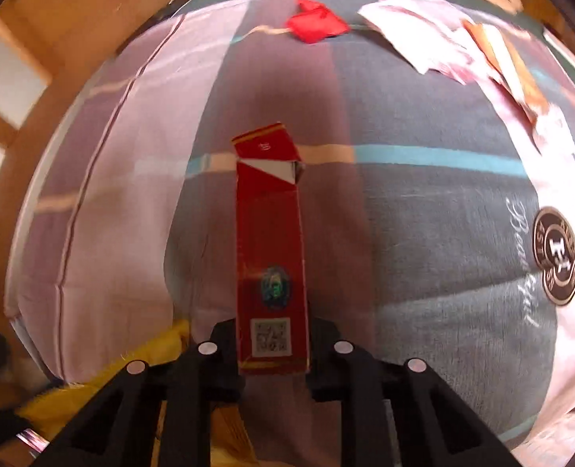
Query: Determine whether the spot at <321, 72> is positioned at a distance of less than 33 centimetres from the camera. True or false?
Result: True
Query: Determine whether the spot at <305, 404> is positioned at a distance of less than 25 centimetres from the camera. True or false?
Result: True
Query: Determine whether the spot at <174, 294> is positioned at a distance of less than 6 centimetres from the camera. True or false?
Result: False
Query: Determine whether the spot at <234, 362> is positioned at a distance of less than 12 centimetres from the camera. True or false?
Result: True
